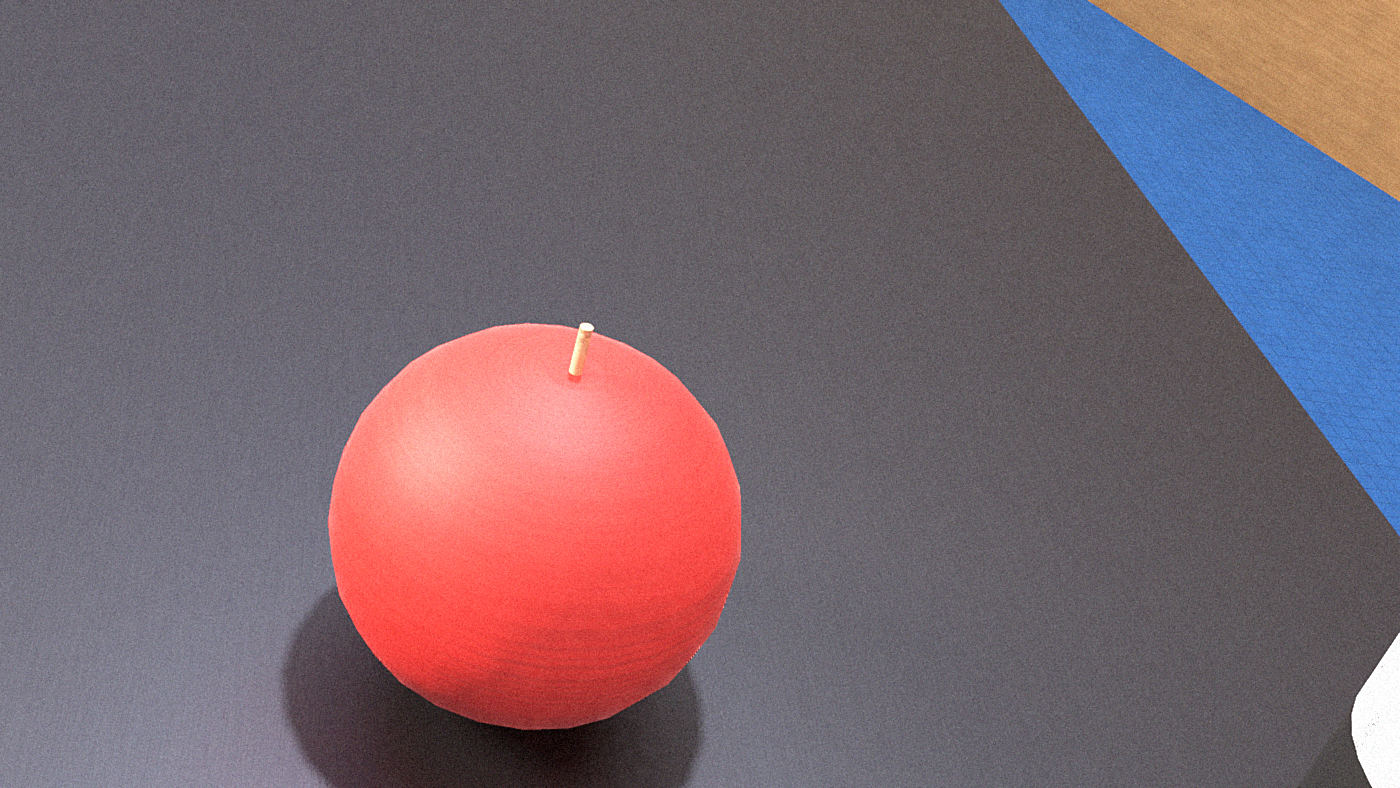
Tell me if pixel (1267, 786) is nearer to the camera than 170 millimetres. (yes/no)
no
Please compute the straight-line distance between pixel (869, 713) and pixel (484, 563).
about 113 millimetres
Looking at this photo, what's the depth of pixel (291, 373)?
about 401 millimetres
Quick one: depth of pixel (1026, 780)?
about 347 millimetres
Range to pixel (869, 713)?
about 352 millimetres
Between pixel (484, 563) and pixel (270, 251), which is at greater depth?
pixel (270, 251)
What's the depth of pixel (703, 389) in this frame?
about 441 millimetres
